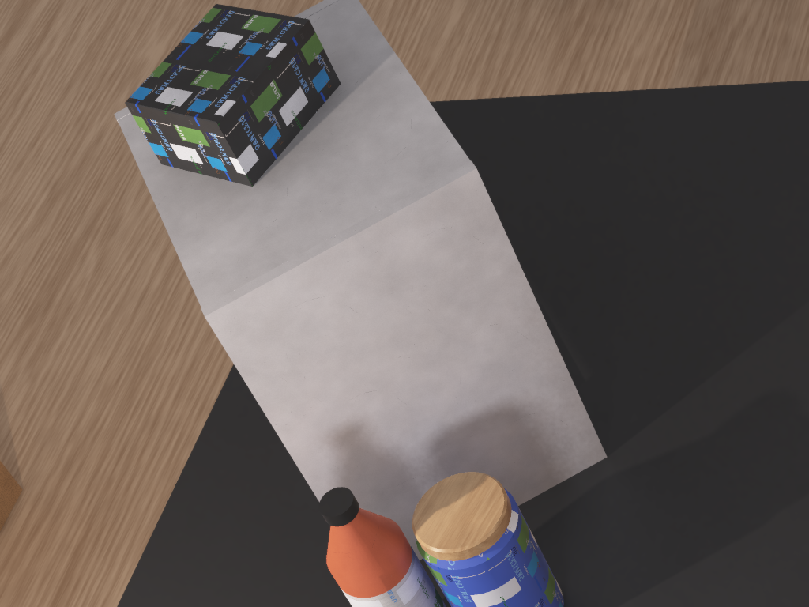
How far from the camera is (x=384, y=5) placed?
140.63 inches

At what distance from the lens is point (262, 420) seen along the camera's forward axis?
200.7cm

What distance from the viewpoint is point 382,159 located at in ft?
5.319

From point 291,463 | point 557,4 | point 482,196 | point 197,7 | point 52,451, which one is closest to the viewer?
point 482,196

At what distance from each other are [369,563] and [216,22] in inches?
19.04

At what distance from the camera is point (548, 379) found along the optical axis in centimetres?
172.8

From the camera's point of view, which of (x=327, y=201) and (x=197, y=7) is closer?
(x=327, y=201)

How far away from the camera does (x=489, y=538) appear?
159.4 centimetres

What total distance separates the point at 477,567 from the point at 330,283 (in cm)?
25.9

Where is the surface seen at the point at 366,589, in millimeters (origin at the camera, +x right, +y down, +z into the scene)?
(-31, 233, 1618)

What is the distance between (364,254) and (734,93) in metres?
0.664

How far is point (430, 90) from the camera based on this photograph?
3347mm

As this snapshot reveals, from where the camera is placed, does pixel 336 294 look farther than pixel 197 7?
No

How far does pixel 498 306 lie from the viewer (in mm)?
1660

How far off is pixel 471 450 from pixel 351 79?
341 millimetres

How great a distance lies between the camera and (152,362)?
10.225 feet

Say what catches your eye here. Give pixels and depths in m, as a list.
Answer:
- box [234,93]: 1.629 m
- jar [482,545]: 1.594 m

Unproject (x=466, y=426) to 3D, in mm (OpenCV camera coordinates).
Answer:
(54, 107, 1727)
